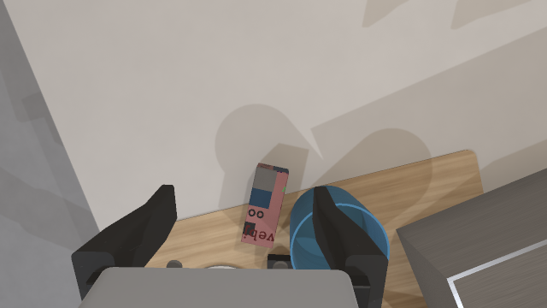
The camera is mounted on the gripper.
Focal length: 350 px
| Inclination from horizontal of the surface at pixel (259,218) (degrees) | 0° |
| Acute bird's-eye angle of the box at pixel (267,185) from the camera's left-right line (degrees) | 78° |
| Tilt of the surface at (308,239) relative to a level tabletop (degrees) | 0° |
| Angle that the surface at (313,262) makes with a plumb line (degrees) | 2° |
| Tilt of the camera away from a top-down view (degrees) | 6° |
